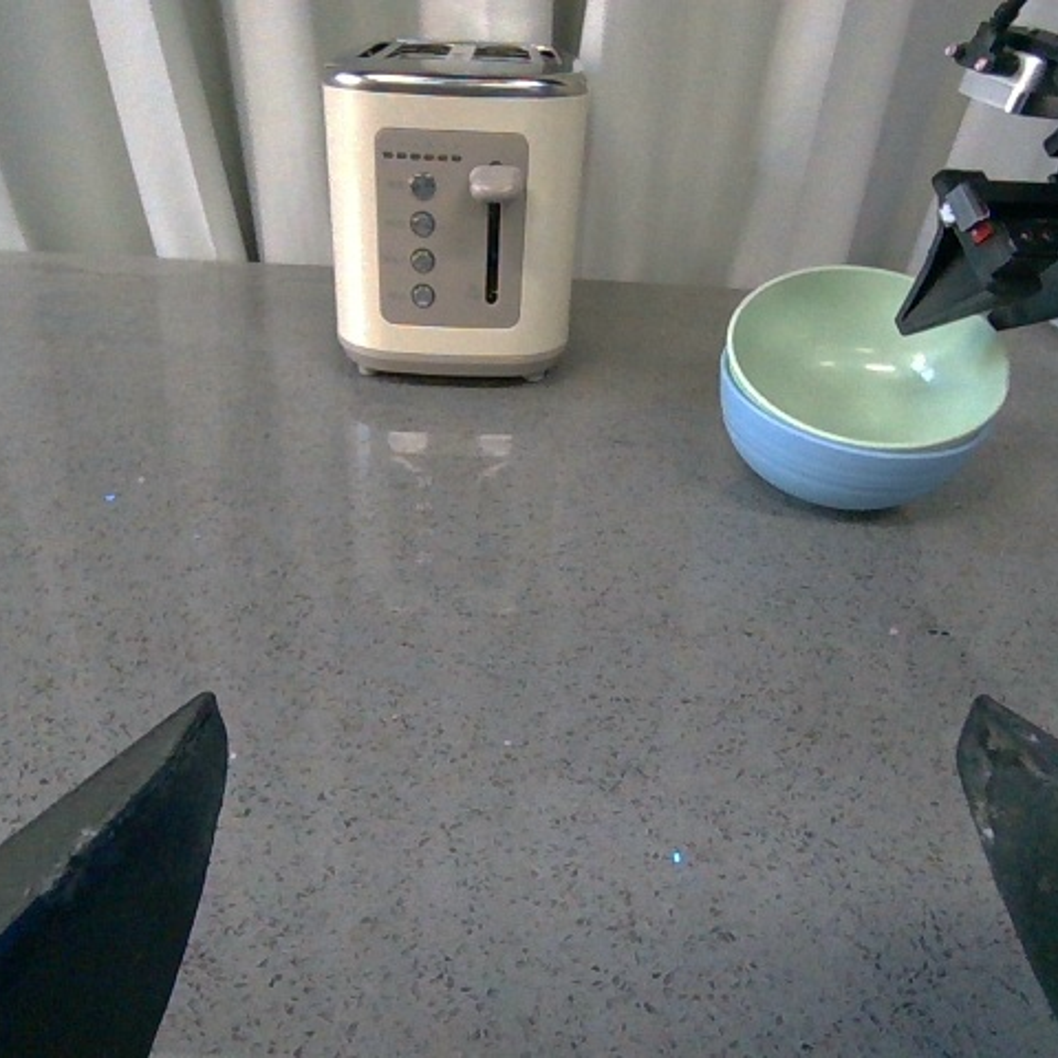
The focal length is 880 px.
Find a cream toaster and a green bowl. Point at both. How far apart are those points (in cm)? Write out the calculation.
Cream toaster: at (455, 142), depth ≈ 47.6 cm
Green bowl: at (818, 353), depth ≈ 49.2 cm
Offset across the image ≈ 23.2 cm
Depth offset = 49.2 - 47.6 = 1.6 cm
Distance = √(offset across the image² + depth offset²) = √(23.2² + 1.6²) = 23.3 cm
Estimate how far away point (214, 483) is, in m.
0.453
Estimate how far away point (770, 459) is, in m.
0.433
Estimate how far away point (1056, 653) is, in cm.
36.3
